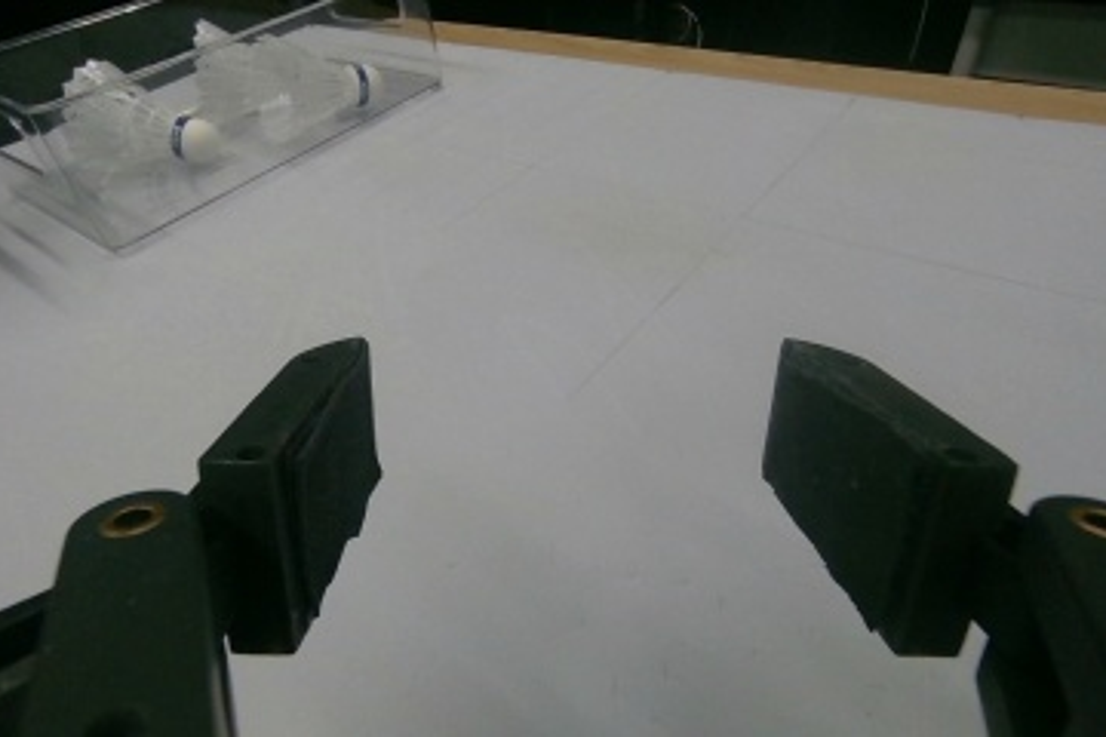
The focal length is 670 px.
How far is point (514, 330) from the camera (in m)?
0.255
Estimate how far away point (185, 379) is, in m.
0.257
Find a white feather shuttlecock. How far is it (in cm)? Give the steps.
Position in the image: (262, 78)
Endpoints: (280, 134), (295, 43)
Apparent size = √((295 − 280)² + (134 − 43)²) = 92 px
Actual size ≈ 4.9 cm
Depth = focal length × actual size / apparent size = 670 × 4.9 / 92 = 35.7 cm
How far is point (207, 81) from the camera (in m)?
0.328
